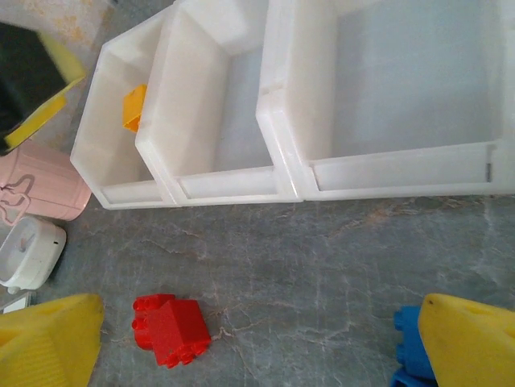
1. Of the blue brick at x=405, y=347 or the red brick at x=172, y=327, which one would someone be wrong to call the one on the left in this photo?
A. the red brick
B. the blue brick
B
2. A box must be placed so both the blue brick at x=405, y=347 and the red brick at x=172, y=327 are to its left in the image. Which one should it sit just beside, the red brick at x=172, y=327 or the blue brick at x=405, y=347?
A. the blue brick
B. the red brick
A
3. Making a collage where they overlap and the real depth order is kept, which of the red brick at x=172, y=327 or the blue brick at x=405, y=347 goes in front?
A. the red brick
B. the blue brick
B
